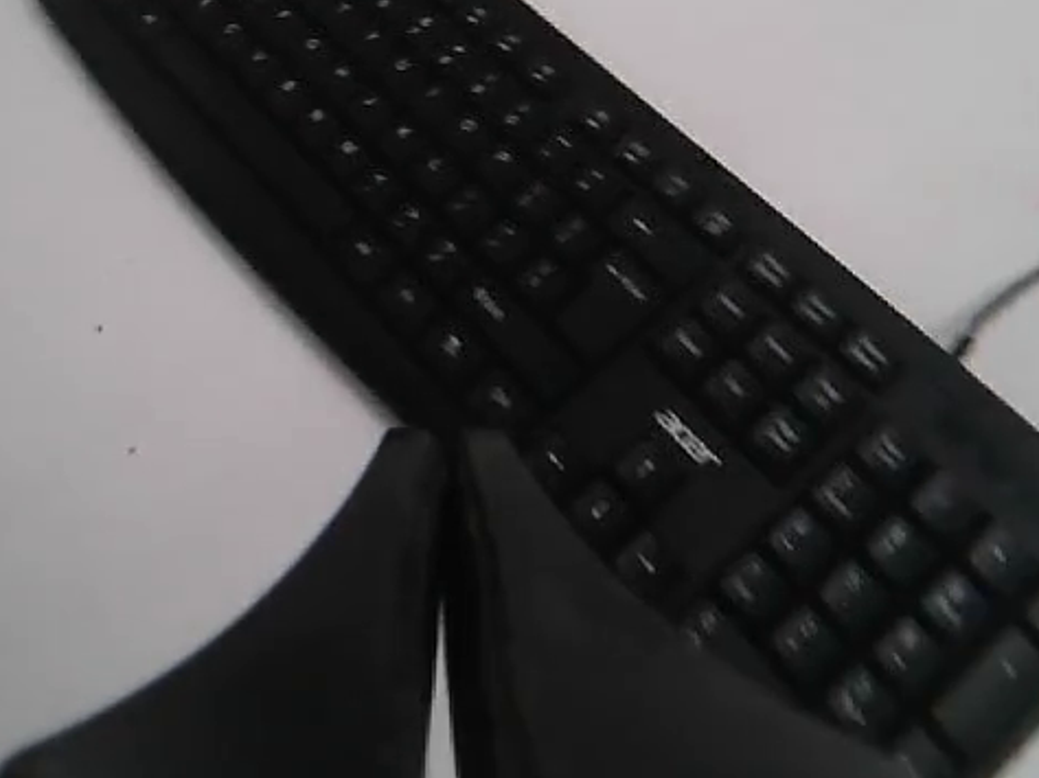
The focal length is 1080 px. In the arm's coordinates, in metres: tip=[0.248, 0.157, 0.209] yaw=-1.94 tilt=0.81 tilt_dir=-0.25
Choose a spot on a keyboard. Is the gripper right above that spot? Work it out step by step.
Keyboard: at (511, 248)
Going straight down, the gripper lands at: (506, 700)
Gap right in the image ≈ 0.006 m
Gap up in the image ≈ 0.141 m
Image right, in the arm's axes = (cos(yaw), sin(yaw)) = (cos(-1.94), sin(-1.94)) = (-0.361, -0.933)
Image up, in the arm's axes = (-sin(yaw), cos(yaw)) = (0.933, -0.361)
Move = gap right × image right + gap up × image up = 0.006 × (-0.361, -0.933) + 0.141 × (0.933, -0.361) = (0.129, -0.056) m
New position = tip + move = (0.248, 0.157) + (0.129, -0.056) = (0.377, 0.101) m
Distance to move = √(0.129² + (-0.056)²) = 0.141 m
Lined up (within 0.02 m)? 0.141 ≥ 0.02, so no
